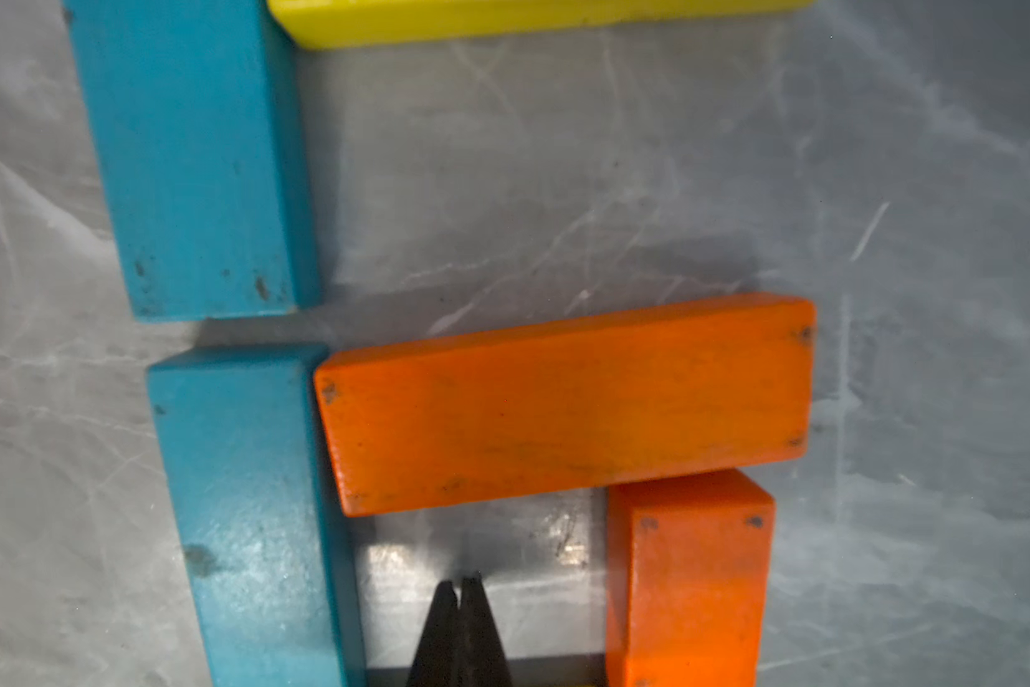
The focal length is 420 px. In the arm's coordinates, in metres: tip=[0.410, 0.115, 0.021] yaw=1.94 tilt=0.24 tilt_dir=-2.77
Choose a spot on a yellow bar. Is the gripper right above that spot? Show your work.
Yellow bar: pixel (326, 24)
Where the gripper would land: (464, 578)
Gap right in the picture ≈ -0.023 m
Gap up in the picture ≈ 0.105 m
Picture right, in the arm's axes = (cos(yaw), sin(yaw)) = (cos(1.94), sin(1.94)) = (-0.361, 0.933)
Picture up, in the arm's axes = (-sin(yaw), cos(yaw)) = (-0.933, -0.361)
Move = gap right · picture right + gap up · picture up = -0.023 · (-0.361, 0.933) + 0.105 · (-0.933, -0.361) = (-0.090, -0.059) m
Target = tip + move = (0.410, 0.115) + (-0.090, -0.059) = (0.320, 0.056) m
Length of the move = √((-0.090)² + (-0.059)²) = 0.108 m
Lined up (within 0.02 m)? 0.108 ≥ 0.02, so no
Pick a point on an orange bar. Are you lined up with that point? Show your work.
Orange bar: pixel (688, 527)
Where the gripper would land: (464, 578)
Gap right in the picture ≈ 0.045 m
Gap up in the picture ≈ 0.022 m
Picture right, in the arm's axes = (cos(yaw), sin(yaw)) = (cos(1.94), sin(1.94)) = (-0.361, 0.933)
Picture up, in the arm's axes = (-sin(yaw), cos(yaw)) = (-0.933, -0.361)
Move = gap right · picture right + gap up · picture up = 0.045 · (-0.361, 0.933) + 0.022 · (-0.933, -0.361) = (-0.037, 0.034) m
Target = tip + move = (0.410, 0.115) + (-0.037, 0.034) = (0.373, 0.149) m
Length of the move = √((-0.037)² + 0.034²) = 0.050 m
Lined up (within 0.02 m)? 0.050 ≥ 0.02, so no
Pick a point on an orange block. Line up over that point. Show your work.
Orange block: pixel (667, 390)
Where the gripper would land: (464, 578)
Gap right in the picture ≈ 0.037 m
Gap up in the picture ≈ 0.049 m
Picture right, in the arm's axes = (cos(yaw), sin(yaw)) = (cos(1.94), sin(1.94)) = (-0.361, 0.933)
Picture up, in the arm's axes = (-sin(yaw), cos(yaw)) = (-0.933, -0.361)
Move = gap right · picture right + gap up · picture up = 0.037 · (-0.361, 0.933) + 0.049 · (-0.933, -0.361) = (-0.059, 0.017) m
Target = tip + move = (0.410, 0.115) + (-0.059, 0.017) = (0.351, 0.132) m
Length of the move = √((-0.059)² + 0.017²) = 0.061 m
Lined up before the move (within 0.02 m)? 0.061 ≥ 0.02, so no
